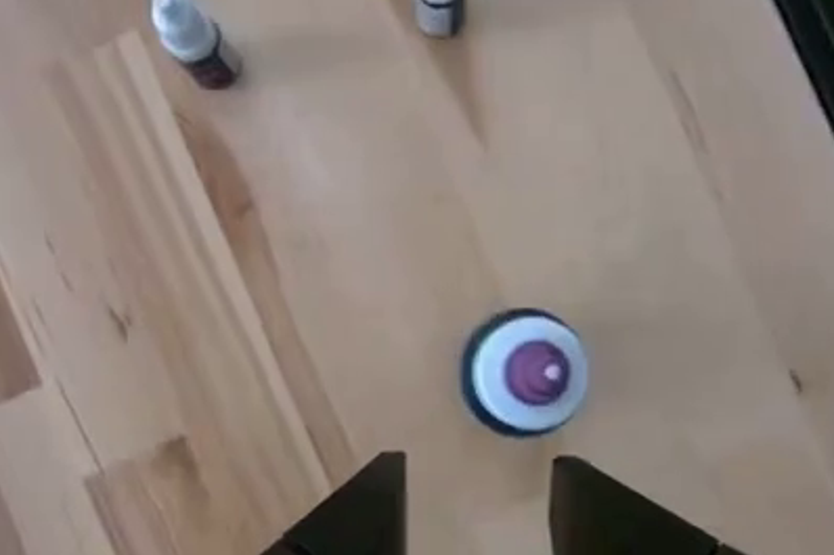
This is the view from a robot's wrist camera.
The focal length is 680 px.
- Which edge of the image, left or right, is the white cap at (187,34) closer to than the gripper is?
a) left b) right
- a
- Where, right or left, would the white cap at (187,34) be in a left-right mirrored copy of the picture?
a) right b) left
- a
